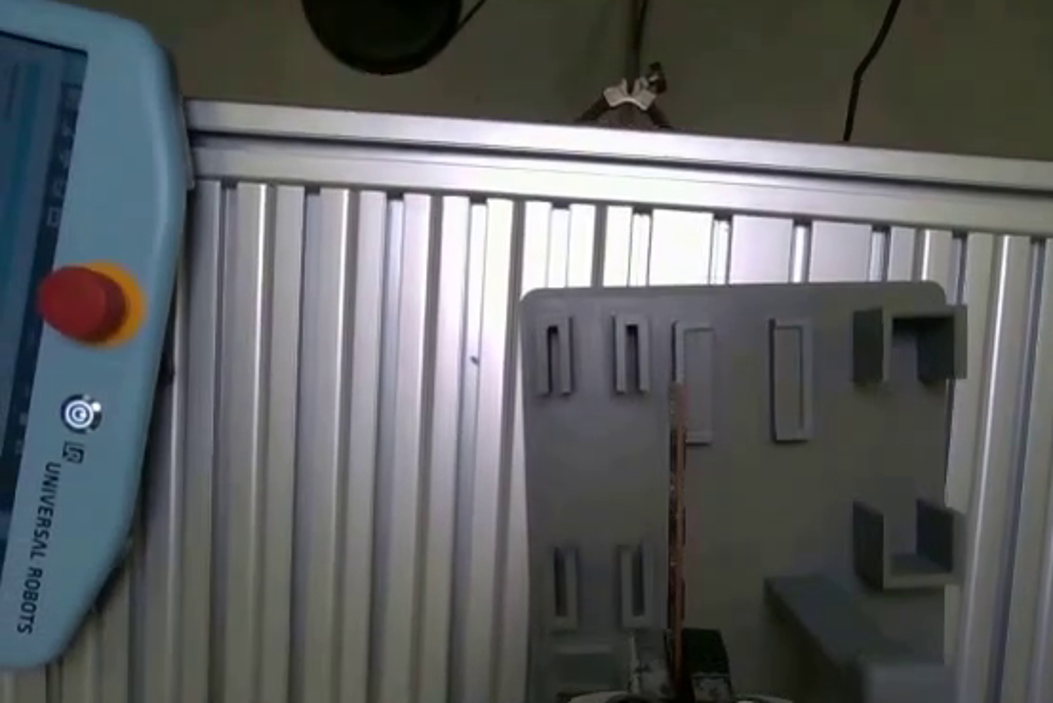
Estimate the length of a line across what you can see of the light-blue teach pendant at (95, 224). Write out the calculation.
Actual span ≈ 25.7 cm
Endpoints: (95, 12), (95, 601)
Apparent span = 601 - 12 = 589 px
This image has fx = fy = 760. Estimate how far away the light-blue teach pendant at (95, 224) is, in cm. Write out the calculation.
Depth = focal length × actual span / apparent span = 760 × 25.7 / 589 = 33.2 cm
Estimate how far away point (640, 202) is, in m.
0.36
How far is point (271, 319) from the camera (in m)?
0.36
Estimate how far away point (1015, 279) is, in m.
0.37
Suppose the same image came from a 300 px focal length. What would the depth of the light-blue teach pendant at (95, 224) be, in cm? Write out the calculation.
Depth = focal length × actual span / apparent span = 300 × 25.7 / 589 = 13.1 cm
